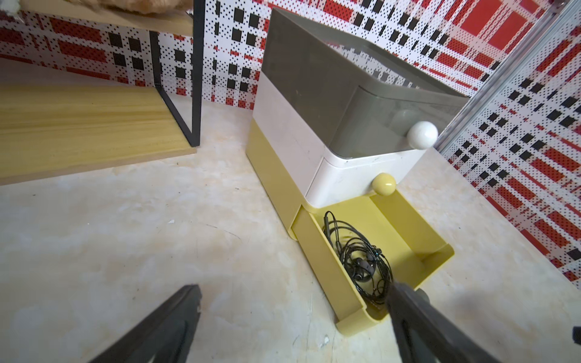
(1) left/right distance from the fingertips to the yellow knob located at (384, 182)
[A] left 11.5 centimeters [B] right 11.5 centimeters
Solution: [B]
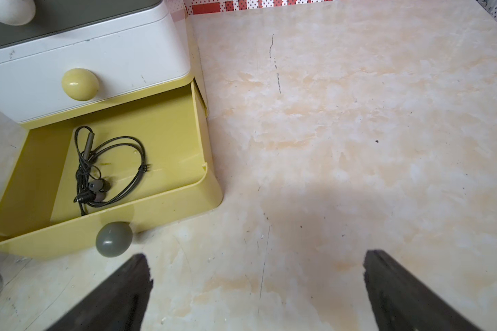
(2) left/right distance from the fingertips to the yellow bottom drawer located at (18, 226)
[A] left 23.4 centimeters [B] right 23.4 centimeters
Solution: [A]
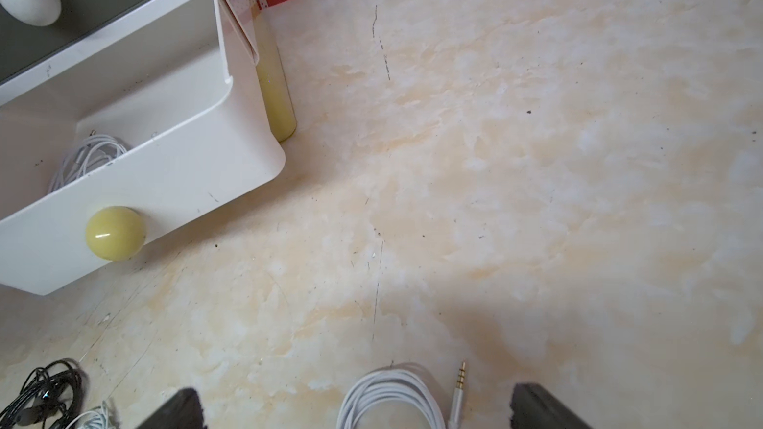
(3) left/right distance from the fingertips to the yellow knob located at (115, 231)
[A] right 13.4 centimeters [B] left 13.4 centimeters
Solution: [B]
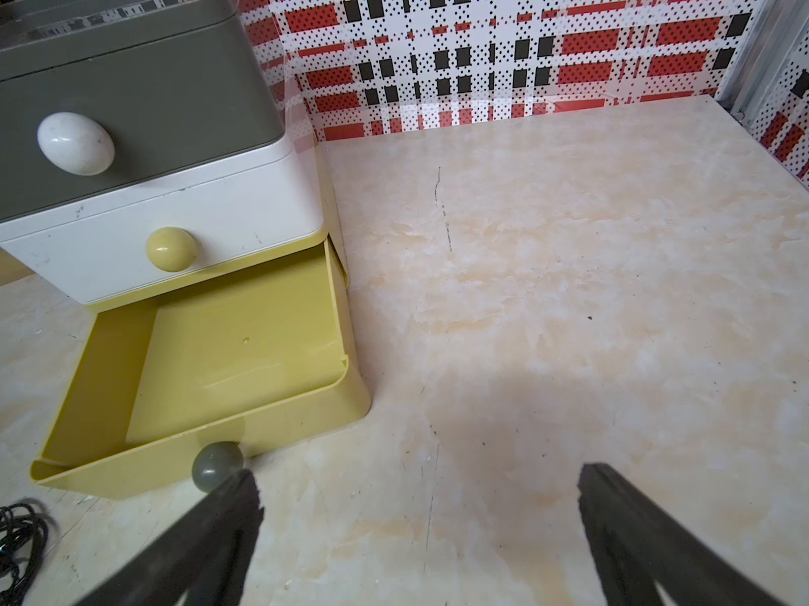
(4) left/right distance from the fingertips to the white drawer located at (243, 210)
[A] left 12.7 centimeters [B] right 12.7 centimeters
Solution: [A]
